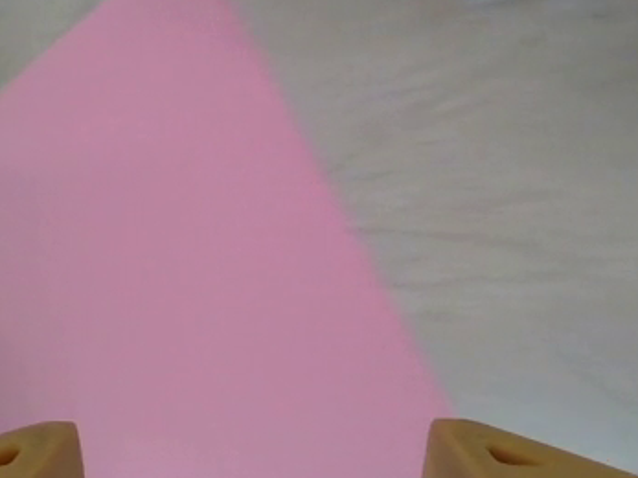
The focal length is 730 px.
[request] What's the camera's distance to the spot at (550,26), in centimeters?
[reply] 14.8 cm
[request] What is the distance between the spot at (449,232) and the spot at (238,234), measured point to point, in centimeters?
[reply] 5.4 cm
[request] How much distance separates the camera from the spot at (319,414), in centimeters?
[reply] 18.7 cm
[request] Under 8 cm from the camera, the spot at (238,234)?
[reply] no
